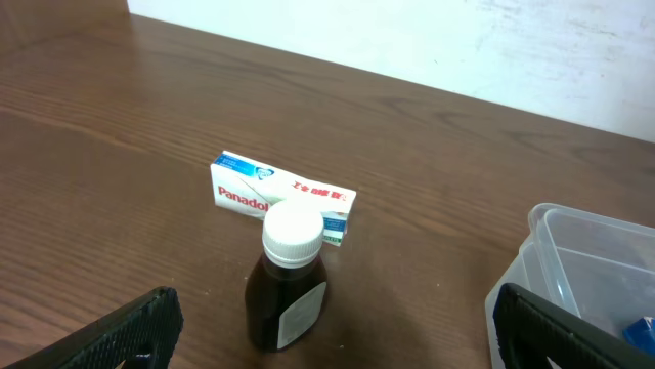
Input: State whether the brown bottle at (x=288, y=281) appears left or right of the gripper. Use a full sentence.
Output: In the photo, the brown bottle at (x=288, y=281) is found to the left of the gripper.
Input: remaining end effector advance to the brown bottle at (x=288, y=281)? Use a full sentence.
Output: To be level with the brown bottle at (x=288, y=281), the gripper must still advance 2.4 in.
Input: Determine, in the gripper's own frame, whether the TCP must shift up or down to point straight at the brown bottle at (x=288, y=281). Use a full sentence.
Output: In the gripper's own frame, pointing straight at the brown bottle at (x=288, y=281) requires the gripper to move down.
